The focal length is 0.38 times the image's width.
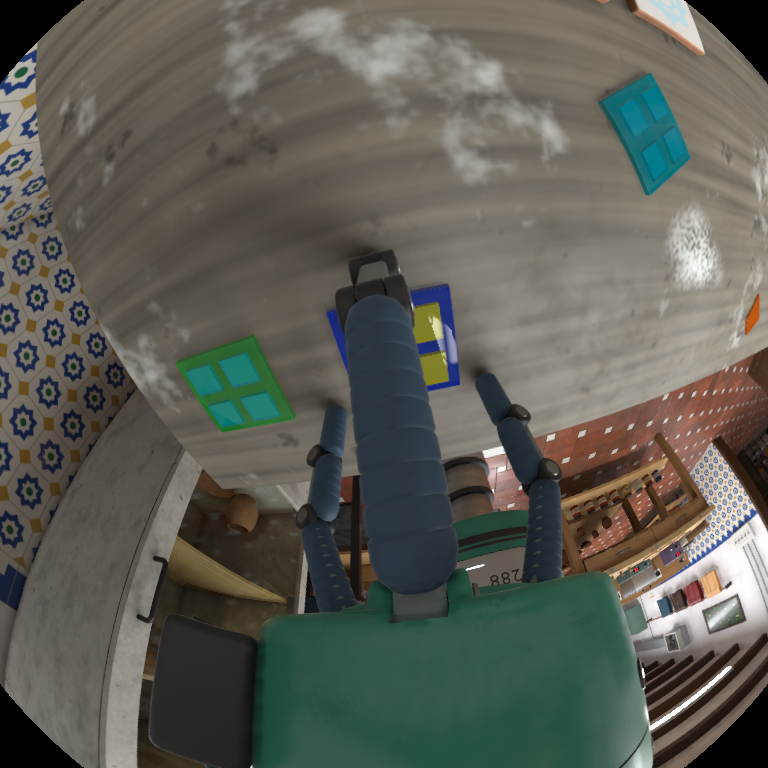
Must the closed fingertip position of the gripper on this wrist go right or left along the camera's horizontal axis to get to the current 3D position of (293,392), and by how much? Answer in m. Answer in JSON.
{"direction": "left", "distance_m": 0.074}

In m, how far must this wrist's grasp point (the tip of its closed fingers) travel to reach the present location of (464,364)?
0.04

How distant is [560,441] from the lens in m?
1.59

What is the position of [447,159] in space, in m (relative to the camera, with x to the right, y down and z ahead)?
(0.032, -0.112, 0.114)

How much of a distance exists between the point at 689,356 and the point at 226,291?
420mm

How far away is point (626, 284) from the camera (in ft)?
0.50

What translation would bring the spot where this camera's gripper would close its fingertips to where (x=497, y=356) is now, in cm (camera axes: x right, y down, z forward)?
(6.5, -0.8, 1.0)

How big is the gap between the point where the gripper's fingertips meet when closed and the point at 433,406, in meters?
0.05

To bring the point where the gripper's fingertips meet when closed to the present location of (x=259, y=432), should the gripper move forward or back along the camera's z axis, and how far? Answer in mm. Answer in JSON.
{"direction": "forward", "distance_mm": 45}

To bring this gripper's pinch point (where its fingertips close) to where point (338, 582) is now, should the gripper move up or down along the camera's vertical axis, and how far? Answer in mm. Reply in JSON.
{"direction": "down", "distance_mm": 91}

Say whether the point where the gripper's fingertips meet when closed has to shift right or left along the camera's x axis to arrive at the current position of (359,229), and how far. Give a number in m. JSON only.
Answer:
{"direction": "left", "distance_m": 0.024}

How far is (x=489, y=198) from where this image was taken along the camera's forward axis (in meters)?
0.13

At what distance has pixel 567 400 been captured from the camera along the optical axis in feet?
0.70

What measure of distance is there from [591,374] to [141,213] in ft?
1.12

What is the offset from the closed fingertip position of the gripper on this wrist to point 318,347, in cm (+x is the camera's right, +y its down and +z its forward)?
(-5.1, -1.2, 0.2)

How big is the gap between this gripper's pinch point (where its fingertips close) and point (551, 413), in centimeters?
14.4

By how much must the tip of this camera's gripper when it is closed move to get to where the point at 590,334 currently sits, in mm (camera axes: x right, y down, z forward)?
(140, -25, 1)

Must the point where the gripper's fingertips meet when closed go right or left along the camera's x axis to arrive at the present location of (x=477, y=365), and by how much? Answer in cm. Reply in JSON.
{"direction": "right", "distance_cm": 5.2}

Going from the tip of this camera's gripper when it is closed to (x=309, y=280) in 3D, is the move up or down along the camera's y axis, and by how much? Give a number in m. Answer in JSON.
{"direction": "up", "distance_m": 0.046}

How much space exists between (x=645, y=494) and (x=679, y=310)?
159.23 inches
